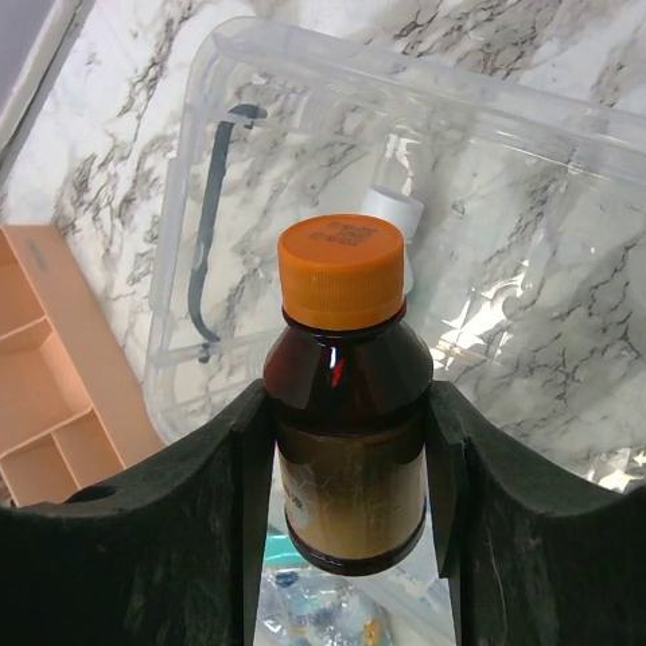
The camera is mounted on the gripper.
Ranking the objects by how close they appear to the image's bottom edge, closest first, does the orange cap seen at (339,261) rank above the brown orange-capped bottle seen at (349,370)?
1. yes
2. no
2. no
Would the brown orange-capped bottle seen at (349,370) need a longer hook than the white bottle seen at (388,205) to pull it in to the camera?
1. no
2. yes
1. no
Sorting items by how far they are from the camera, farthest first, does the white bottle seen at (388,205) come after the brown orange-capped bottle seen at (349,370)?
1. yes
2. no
2. no
